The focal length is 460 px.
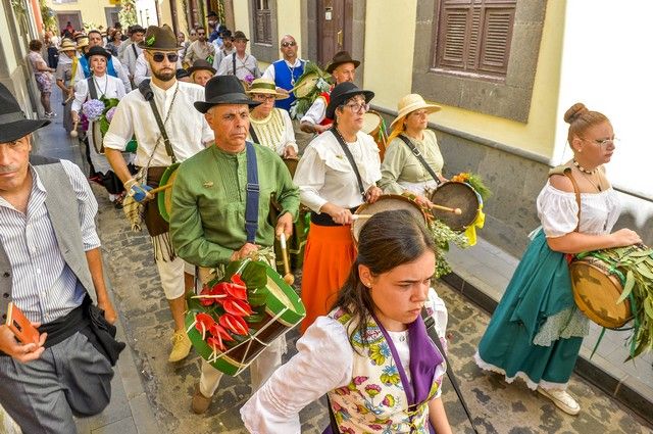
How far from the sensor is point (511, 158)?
563 centimetres

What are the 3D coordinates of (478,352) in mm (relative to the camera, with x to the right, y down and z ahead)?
(1264, 1132, 3805)

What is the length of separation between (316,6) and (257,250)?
832cm

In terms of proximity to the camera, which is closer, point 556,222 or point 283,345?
point 556,222

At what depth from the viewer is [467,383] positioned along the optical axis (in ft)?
12.4

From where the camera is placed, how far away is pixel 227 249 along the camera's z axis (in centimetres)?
300

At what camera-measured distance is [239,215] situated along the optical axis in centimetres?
298

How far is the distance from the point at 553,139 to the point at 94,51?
6.52m

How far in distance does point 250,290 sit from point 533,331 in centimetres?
218

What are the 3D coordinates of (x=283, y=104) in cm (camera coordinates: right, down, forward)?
(-69, -179, 727)

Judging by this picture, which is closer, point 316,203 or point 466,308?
point 316,203

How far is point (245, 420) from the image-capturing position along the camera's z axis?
177cm

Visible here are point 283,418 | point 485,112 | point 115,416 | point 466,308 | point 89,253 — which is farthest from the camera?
point 485,112

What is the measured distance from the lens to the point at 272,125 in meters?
4.89

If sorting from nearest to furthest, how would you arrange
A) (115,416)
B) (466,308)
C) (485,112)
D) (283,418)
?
(283,418) → (115,416) → (466,308) → (485,112)

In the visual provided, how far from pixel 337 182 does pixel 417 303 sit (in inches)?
80.8

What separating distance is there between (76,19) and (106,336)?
5607cm

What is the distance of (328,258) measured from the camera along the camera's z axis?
3.72 metres

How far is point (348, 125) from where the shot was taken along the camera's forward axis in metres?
3.62

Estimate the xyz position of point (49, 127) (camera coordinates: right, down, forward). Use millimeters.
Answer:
(-7362, -2386, 12117)

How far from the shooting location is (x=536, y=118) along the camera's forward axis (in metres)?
5.28

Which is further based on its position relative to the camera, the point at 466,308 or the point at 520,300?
the point at 466,308

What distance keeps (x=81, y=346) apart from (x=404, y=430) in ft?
5.65
